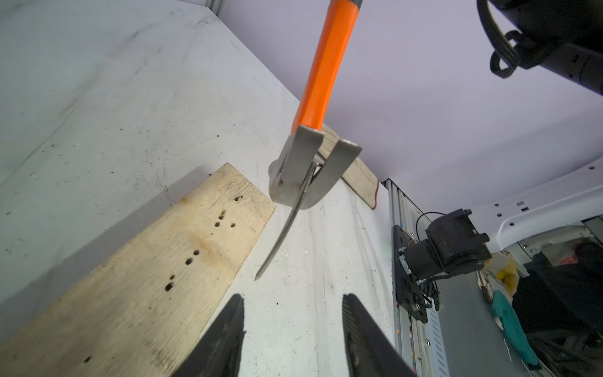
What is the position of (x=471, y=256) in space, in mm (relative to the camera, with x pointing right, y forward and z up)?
(289, 350, -109)

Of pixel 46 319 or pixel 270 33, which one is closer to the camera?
pixel 46 319

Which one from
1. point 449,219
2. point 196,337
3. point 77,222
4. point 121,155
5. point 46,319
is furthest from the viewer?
point 449,219

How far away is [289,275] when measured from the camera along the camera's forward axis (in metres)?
0.27

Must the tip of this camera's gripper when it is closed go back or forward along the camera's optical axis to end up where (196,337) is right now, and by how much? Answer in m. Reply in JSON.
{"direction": "forward", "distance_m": 0.052}

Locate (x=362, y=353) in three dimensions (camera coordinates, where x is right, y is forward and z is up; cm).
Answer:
(2.2, 7.1, -5.3)

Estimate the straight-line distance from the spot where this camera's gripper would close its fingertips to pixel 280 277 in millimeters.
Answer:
175

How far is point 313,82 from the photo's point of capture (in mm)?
115

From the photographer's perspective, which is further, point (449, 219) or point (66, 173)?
point (449, 219)

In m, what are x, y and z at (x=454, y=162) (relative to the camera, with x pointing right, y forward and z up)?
(0.468, 0.626, 0.064)

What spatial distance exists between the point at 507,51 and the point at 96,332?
1.032 feet

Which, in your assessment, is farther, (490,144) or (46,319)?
(490,144)

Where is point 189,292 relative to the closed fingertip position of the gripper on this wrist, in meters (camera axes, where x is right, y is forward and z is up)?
(-0.081, 0.065, -0.025)

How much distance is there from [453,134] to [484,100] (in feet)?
0.31

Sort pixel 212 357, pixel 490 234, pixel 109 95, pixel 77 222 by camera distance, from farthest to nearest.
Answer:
1. pixel 490 234
2. pixel 109 95
3. pixel 77 222
4. pixel 212 357

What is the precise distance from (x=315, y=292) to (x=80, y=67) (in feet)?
1.27

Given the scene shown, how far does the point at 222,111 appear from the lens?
372mm

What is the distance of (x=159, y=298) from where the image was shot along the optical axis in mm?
147

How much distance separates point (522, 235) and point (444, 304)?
0.756 feet

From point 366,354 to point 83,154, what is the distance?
277mm

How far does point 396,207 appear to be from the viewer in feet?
2.03

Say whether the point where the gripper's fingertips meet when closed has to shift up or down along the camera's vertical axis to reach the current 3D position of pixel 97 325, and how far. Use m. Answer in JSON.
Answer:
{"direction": "down", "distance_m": 0.026}

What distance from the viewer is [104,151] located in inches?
8.52

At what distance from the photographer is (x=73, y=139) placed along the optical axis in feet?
0.67

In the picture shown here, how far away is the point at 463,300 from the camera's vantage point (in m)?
0.54

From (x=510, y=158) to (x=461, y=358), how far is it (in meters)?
0.49

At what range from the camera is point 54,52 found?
242mm
